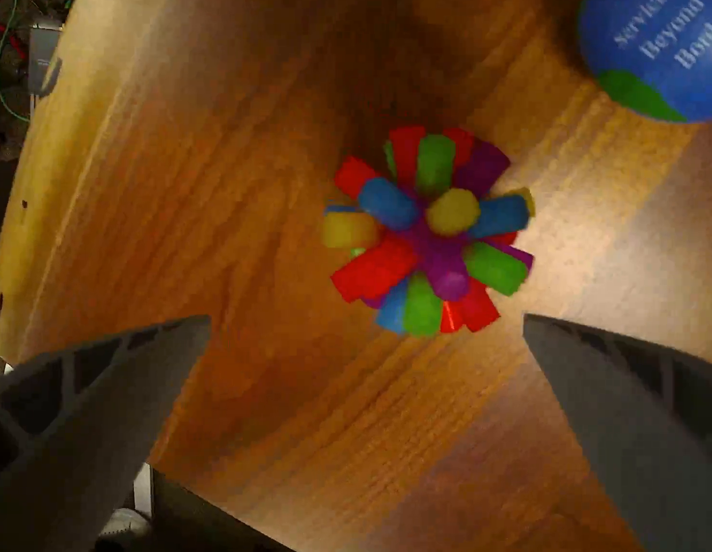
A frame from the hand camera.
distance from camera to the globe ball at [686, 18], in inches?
4.0
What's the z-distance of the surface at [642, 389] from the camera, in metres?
0.074
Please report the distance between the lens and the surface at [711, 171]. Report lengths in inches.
6.7
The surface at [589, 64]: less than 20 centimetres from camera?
Yes.
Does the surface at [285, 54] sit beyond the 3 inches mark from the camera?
Yes.
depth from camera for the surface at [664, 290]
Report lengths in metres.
0.193
